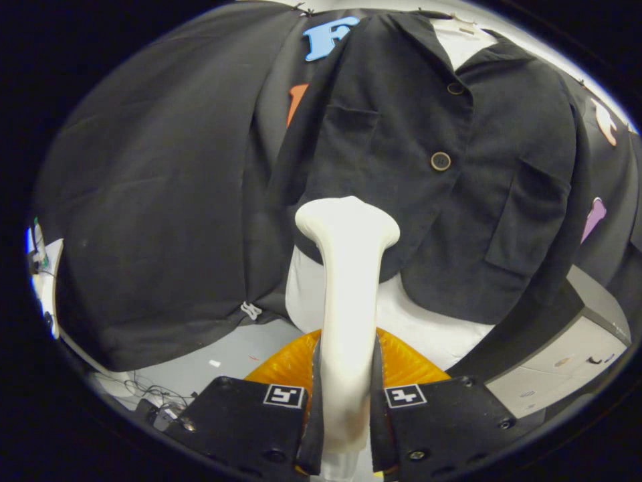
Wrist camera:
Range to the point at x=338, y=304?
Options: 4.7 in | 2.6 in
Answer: 4.7 in
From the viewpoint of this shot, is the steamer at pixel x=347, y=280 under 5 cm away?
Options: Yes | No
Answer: No
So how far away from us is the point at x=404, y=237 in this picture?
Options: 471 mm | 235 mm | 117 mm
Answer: 235 mm
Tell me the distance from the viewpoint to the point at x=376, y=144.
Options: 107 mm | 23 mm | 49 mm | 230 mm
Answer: 230 mm
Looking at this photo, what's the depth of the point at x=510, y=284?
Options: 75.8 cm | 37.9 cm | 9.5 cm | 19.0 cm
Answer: 19.0 cm
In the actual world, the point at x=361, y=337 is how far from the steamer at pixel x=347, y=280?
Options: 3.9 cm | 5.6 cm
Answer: 3.9 cm
